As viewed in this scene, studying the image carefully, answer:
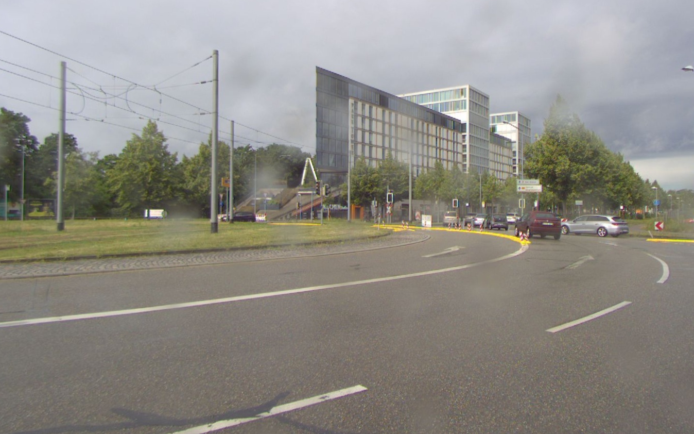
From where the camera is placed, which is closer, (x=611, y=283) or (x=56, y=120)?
(x=611, y=283)

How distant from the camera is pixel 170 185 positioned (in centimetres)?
6937

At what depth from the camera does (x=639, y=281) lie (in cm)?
991

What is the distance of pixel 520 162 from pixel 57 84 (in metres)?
52.2

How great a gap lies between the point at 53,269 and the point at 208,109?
16160 millimetres

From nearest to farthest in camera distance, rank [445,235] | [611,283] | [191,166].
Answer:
[611,283]
[445,235]
[191,166]

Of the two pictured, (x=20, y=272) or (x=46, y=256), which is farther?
(x=46, y=256)

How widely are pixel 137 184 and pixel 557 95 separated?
5483cm

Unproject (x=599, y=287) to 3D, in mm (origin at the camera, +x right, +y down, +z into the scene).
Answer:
(4663, 1238, 9269)

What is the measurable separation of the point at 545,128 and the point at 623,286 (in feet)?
177

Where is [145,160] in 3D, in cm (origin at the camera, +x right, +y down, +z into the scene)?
(-2607, -709, 6625)

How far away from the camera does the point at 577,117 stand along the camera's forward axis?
58.5 m

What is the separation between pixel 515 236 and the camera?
2304 centimetres

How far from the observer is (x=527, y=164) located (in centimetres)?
5742

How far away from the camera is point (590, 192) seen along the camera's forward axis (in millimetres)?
67110

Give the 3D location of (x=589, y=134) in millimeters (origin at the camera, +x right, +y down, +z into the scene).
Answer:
(28235, -9193, 57927)

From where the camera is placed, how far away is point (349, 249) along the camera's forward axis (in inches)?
611

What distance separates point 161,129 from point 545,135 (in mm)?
50881

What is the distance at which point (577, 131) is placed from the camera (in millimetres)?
56853

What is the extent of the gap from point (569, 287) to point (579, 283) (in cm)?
54

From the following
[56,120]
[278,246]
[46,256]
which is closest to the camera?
[46,256]

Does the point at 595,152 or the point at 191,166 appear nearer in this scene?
the point at 595,152

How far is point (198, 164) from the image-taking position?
6998cm
